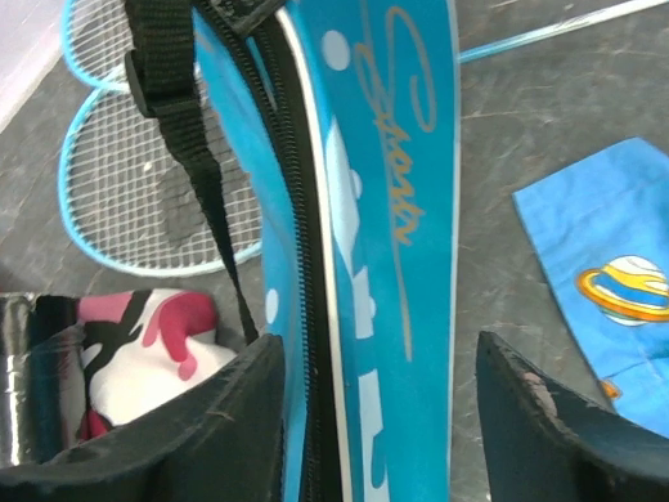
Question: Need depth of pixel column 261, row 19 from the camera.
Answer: The range from the camera to pixel column 261, row 19 is 17.1 centimeters.

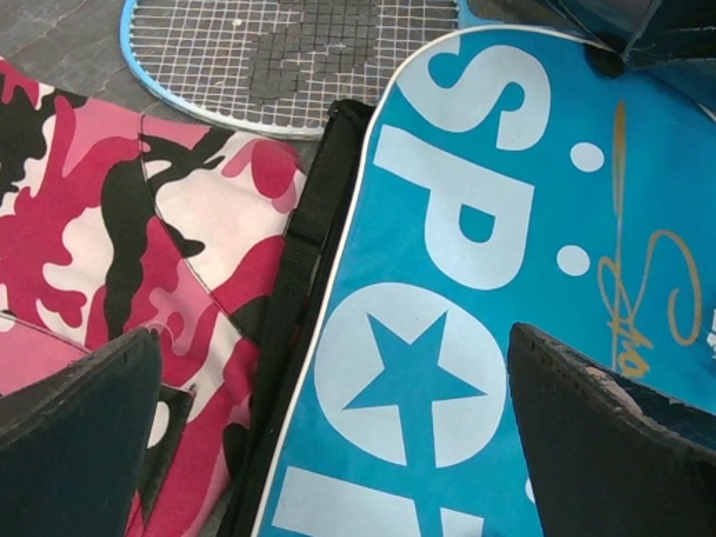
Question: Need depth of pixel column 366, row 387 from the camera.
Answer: The range from the camera to pixel column 366, row 387 is 30.0 centimeters.

